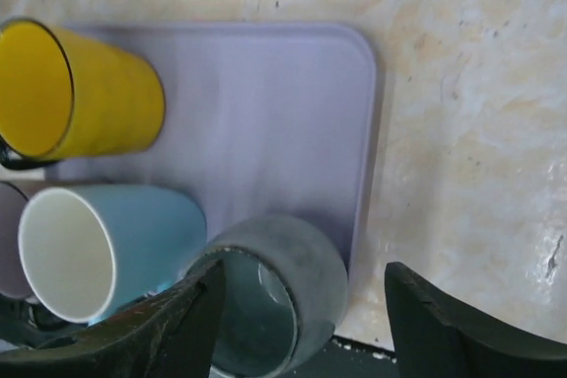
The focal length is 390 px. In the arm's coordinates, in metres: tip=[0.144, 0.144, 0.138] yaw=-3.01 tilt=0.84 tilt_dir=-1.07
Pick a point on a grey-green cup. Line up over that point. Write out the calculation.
Grey-green cup: at (311, 262)
Going straight down, the gripper lands at: (377, 227)
Offset right in the image ≈ -0.024 m
Offset up in the image ≈ -0.014 m
Image right, in the arm's axes = (cos(yaw), sin(yaw)) = (cos(-3.01), sin(-3.01)) = (-0.991, -0.131)
Image up, in the arm's axes = (-sin(yaw), cos(yaw)) = (0.131, -0.991)
Move = offset right × image right + offset up × image up = -0.024 × (-0.991, -0.131) + (-0.014) × (0.131, -0.991) = (0.022, 0.017) m
Goal = tip + move = (0.144, 0.144) + (0.022, 0.017) = (0.166, 0.161) m
Distance to move = √(0.022² + 0.017²) = 0.028 m
Lined up already (within 0.02 m)? 0.028 ≥ 0.02, so no
